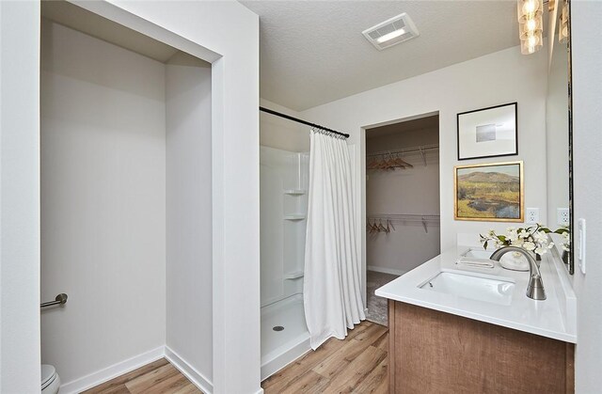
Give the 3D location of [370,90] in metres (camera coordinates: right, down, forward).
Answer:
(0.76, -1.16, 3.00)

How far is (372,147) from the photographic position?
500 cm

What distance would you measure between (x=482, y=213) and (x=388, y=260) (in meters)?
2.70

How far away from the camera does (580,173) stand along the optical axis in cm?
73

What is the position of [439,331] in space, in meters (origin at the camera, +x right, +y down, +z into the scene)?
(0.63, 0.61, 1.25)

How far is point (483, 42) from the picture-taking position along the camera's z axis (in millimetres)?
2148

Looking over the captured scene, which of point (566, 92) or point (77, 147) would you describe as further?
point (77, 147)

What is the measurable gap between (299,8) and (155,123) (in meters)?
1.46

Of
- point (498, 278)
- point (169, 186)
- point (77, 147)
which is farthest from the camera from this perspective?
point (169, 186)

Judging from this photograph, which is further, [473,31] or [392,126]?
[392,126]

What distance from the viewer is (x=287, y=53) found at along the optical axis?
228 centimetres

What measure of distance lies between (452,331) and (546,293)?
1.62ft

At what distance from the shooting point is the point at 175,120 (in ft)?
7.36

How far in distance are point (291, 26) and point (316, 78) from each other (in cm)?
82

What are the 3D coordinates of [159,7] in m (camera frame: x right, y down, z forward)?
(-0.68, -0.92, 1.33)

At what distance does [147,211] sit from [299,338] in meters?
1.68

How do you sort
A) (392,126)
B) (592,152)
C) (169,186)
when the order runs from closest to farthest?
(592,152), (169,186), (392,126)

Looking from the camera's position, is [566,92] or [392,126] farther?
[392,126]

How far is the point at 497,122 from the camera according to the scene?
2260mm

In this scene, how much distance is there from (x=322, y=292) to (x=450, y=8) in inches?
94.5

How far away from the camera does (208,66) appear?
1909 mm

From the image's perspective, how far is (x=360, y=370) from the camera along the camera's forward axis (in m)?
2.05

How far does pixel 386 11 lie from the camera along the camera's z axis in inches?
71.2
